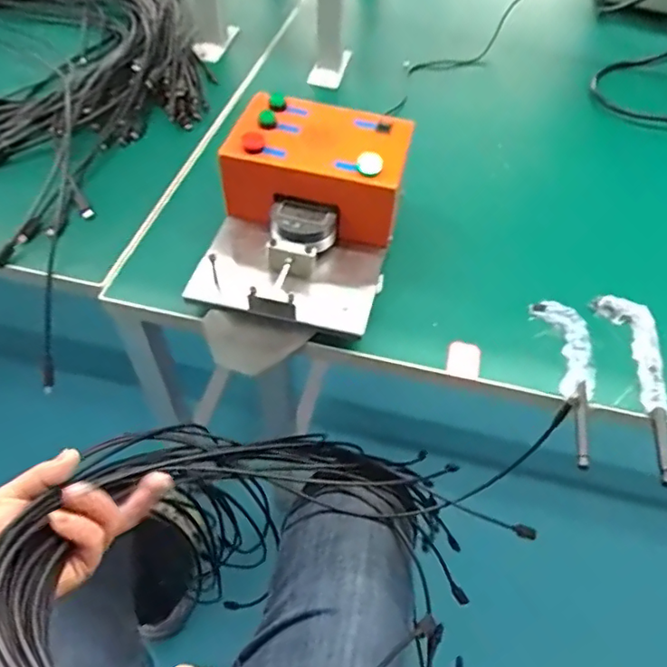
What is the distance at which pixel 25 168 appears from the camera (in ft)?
1.97

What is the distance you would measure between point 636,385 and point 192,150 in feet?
1.66

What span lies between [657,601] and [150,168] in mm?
1566

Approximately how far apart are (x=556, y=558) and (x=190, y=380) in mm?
1062

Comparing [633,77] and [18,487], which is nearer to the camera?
[18,487]

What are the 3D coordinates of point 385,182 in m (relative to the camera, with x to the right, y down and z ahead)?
(0.044, -0.125, 0.464)

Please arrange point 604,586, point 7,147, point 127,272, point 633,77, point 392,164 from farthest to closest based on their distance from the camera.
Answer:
point 604,586
point 633,77
point 7,147
point 127,272
point 392,164

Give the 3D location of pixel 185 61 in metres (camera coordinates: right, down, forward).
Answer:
(-0.185, -0.343, 0.726)

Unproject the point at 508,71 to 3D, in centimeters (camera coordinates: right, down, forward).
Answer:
(26.4, -39.6, 83.1)

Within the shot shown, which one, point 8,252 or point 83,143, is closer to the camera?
point 8,252

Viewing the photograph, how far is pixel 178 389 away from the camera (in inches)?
51.00

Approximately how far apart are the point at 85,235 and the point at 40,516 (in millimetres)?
278

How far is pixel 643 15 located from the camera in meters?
0.95

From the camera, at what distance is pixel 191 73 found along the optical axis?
27.62 inches

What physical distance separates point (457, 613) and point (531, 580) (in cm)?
25.4

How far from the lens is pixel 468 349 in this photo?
0.47 m

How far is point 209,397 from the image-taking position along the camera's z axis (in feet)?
4.21

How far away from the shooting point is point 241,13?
0.86 metres

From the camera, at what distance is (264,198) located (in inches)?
19.87

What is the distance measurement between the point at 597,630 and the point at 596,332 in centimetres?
136.4

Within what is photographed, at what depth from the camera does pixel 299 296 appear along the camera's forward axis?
46.8 centimetres

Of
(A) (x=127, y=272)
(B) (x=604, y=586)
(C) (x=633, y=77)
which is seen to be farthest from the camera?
(B) (x=604, y=586)

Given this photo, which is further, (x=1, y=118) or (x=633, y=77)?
(x=633, y=77)
